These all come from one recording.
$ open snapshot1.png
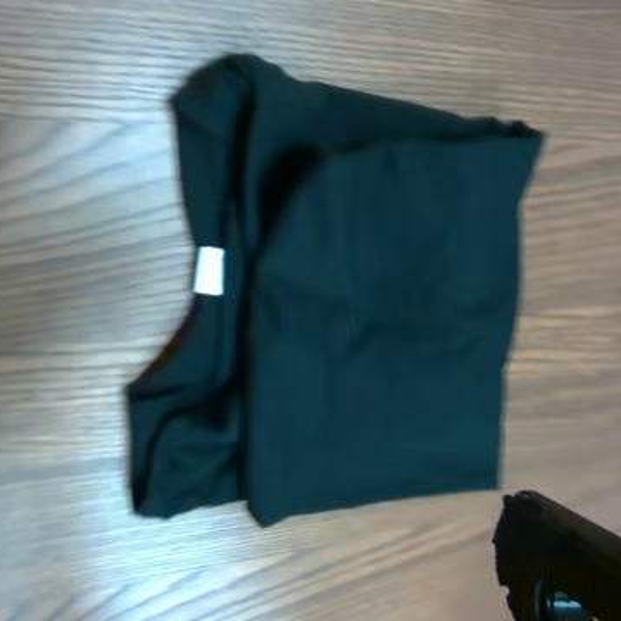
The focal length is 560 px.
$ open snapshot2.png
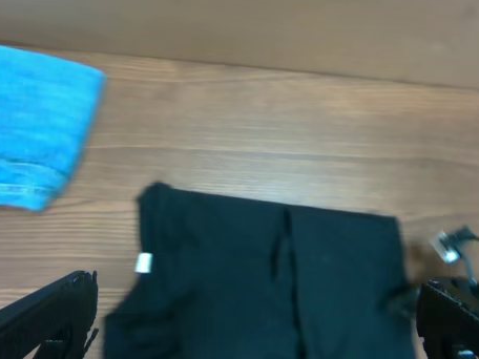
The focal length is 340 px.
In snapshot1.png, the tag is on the left.
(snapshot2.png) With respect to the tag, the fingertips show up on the right side of the frame.
